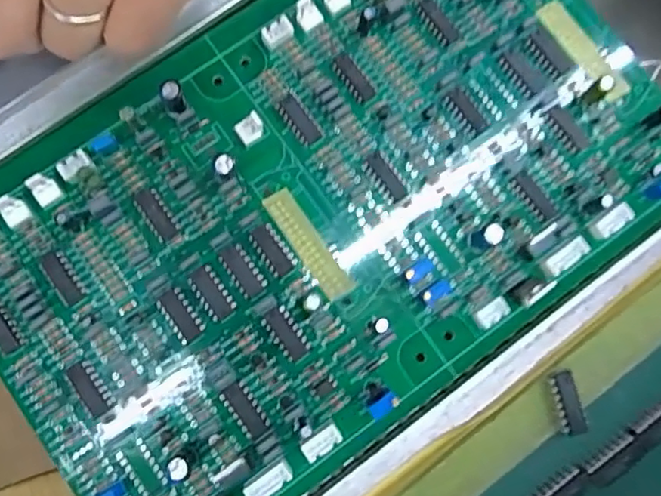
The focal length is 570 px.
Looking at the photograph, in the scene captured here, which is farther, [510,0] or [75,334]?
[510,0]

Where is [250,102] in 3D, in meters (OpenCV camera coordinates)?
(-0.029, -0.053, 0.202)

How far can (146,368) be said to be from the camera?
0.623ft

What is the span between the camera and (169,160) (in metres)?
0.197

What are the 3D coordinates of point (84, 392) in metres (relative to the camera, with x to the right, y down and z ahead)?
(-0.081, 0.047, 0.185)

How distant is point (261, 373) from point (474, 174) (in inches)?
3.99

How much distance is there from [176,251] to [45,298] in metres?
0.046

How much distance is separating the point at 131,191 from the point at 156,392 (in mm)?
69

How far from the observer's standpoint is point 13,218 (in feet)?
0.621

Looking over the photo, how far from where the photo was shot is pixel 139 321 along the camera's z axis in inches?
7.53

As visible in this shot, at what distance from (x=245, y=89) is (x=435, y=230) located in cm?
8.5

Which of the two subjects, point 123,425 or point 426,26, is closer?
point 123,425

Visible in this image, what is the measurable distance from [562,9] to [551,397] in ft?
0.460

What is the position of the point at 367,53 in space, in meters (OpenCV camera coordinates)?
(0.013, -0.071, 0.207)

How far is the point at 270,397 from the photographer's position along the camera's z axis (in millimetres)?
191

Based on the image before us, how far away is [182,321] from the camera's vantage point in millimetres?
191

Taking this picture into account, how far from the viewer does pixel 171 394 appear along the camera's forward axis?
19.0cm

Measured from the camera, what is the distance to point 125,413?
188mm

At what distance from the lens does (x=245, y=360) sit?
7.54 inches

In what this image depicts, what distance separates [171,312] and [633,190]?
0.554 ft
